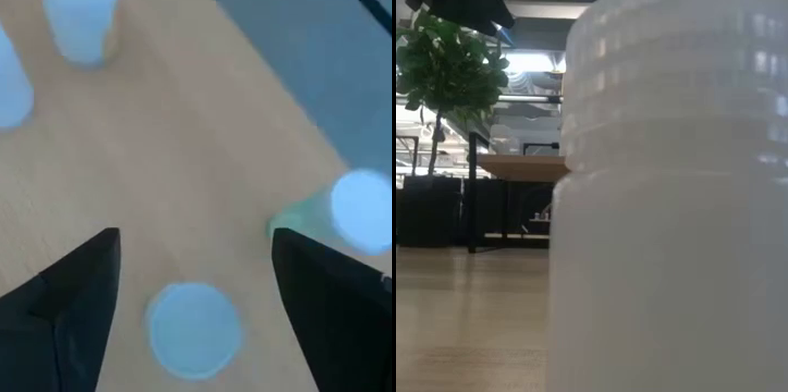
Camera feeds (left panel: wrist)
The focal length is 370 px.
the bottle at (193, 326) from gripper fingertips: 2.3 cm.
